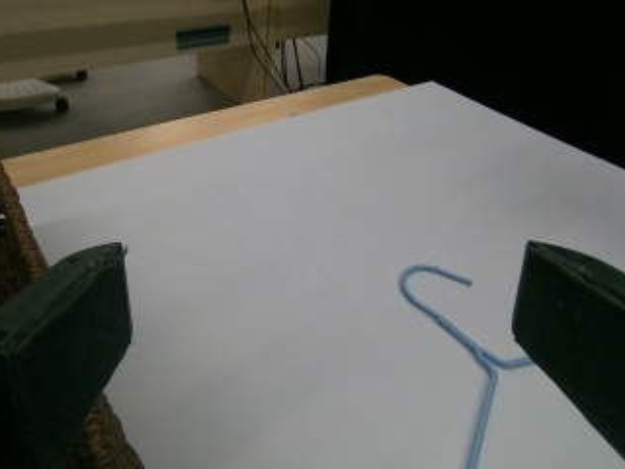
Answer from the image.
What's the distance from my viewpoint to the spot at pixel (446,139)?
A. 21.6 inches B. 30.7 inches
A
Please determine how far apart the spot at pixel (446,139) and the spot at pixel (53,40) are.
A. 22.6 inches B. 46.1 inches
B
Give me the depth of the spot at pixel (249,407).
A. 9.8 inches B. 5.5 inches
A
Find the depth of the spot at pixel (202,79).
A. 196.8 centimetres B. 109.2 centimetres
A
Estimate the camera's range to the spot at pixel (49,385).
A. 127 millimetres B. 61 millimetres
B
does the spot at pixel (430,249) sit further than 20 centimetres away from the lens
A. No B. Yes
B
